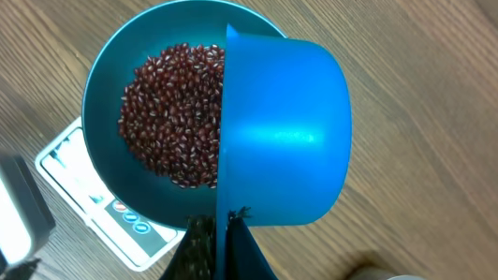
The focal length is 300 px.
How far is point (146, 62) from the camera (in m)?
0.261
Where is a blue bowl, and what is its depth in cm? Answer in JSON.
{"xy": [189, 21], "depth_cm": 24.2}
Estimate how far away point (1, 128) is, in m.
0.299
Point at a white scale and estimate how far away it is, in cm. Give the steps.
Pixel: (139, 241)
Edge pixels: (54, 140), (160, 256)
Apparent size = √((160 - 54)² + (256 - 140)²) = 157 px
True size ≈ 15.2 cm
Distance = focal length · true size / apparent size = 300 · 15.2 / 157 = 29.0 cm
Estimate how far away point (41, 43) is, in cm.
30.3
